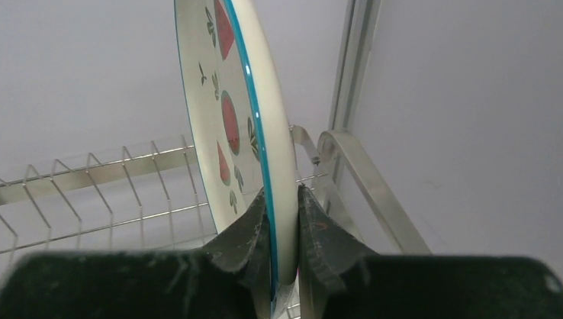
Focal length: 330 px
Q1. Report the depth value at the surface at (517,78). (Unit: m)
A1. 0.245 m.

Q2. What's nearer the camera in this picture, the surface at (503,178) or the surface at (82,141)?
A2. The surface at (503,178).

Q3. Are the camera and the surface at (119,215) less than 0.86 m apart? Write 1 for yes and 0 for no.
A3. 1

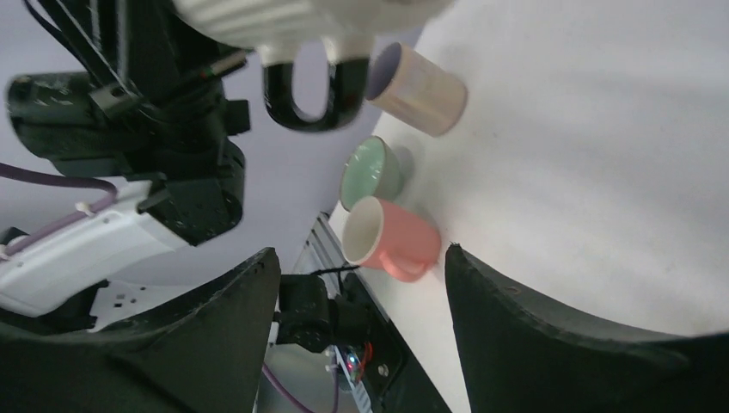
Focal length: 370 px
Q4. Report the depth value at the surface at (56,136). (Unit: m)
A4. 0.223 m.

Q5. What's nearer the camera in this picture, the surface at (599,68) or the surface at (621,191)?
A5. The surface at (621,191).

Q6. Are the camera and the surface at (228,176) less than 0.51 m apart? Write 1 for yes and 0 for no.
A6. 1

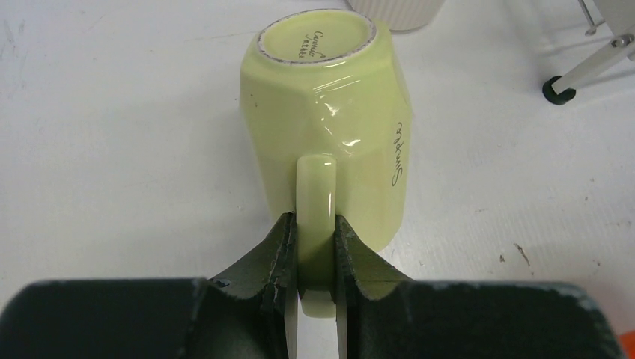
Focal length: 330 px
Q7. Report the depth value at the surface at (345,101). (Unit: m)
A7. 0.122 m.

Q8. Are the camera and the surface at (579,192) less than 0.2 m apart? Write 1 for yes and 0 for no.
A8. 0

